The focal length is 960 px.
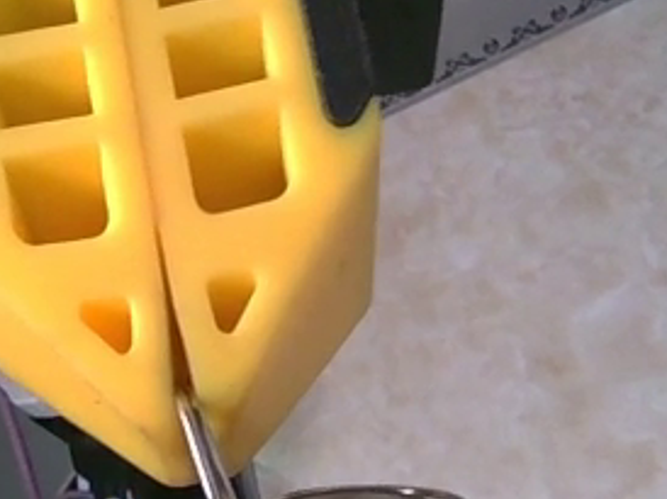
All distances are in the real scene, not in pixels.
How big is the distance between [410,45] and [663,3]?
644mm

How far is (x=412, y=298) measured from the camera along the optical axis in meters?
0.66

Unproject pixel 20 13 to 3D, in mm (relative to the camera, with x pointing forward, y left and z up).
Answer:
(109, 37, 28)

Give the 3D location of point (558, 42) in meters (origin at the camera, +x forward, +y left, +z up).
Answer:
(0.765, -0.167, 0.157)

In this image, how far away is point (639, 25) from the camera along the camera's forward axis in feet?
2.44

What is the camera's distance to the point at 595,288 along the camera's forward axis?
0.61 m

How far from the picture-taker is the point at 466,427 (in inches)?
22.92

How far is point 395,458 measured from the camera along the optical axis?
584 millimetres

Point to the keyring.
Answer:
(213, 478)

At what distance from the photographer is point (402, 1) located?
0.525ft

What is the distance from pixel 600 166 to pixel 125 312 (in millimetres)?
613

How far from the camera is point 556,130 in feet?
2.33

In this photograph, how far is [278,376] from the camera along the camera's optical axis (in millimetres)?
103

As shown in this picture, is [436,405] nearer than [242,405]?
No

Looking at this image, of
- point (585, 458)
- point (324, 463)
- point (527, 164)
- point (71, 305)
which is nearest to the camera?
point (71, 305)

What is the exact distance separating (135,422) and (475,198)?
61.3cm

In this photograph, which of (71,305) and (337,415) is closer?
(71,305)

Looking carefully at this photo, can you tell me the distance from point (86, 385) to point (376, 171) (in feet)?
0.12
